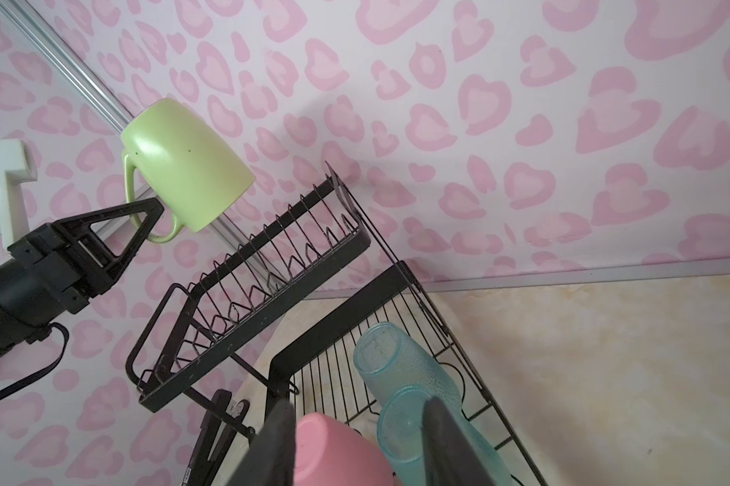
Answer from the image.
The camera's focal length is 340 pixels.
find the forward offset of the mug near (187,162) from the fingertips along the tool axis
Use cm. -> 23.1 cm.
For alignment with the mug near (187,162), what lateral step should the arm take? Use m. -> Left: 0.145 m.
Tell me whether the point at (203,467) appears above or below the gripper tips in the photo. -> Below.
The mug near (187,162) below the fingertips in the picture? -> No.
